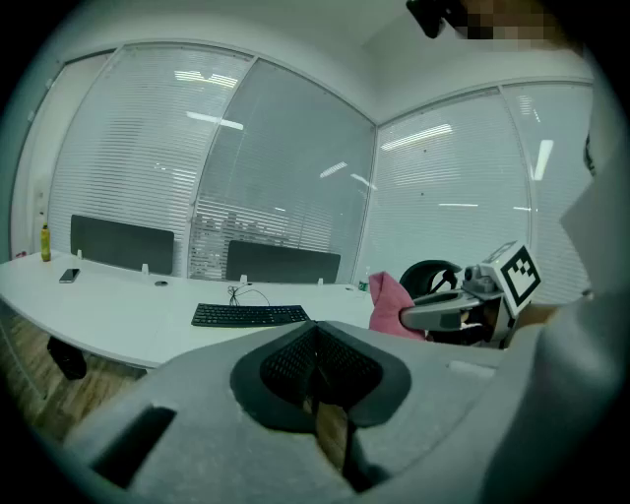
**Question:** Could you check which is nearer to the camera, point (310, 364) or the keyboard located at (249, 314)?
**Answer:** Point (310, 364) is in front.

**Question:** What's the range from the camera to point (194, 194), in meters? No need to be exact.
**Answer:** It's 0.63 meters away.

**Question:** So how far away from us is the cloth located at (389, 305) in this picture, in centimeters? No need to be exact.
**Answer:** Roughly 18 centimeters.

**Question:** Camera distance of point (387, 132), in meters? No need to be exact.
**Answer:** It's 1.08 meters away.

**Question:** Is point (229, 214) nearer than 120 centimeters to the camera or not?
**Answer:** Yes

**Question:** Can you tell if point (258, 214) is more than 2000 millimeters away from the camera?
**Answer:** No

